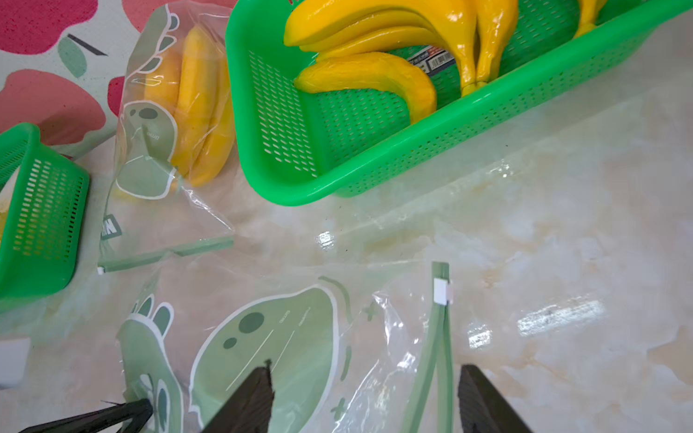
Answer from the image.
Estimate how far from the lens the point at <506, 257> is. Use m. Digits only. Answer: 0.254
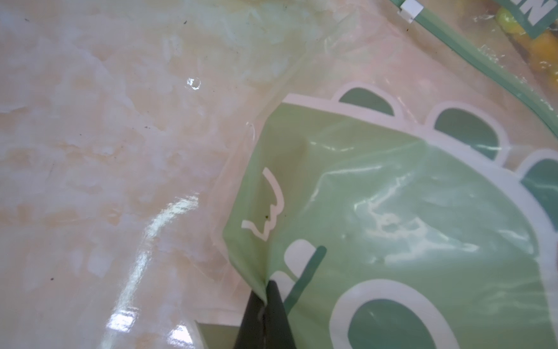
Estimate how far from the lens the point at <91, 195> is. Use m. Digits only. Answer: 0.125
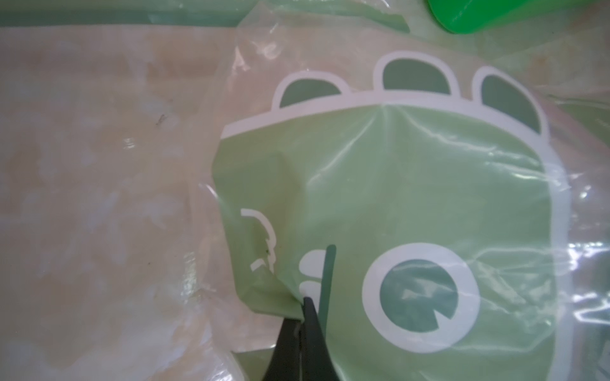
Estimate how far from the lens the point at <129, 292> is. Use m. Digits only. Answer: 0.121
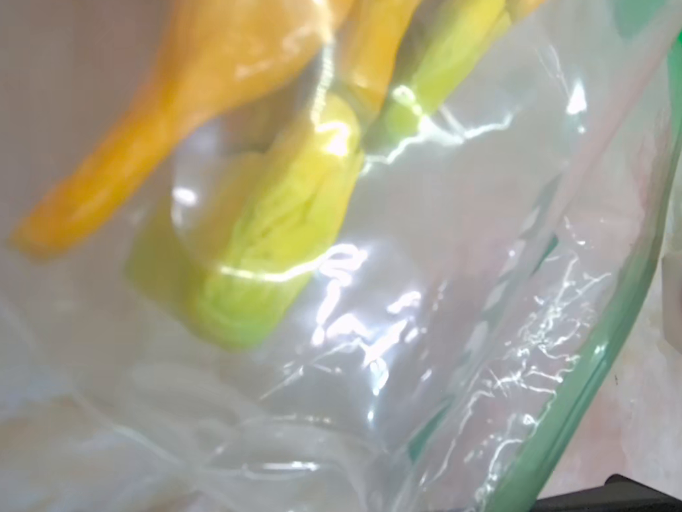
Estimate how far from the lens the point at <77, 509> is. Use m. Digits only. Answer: 0.090
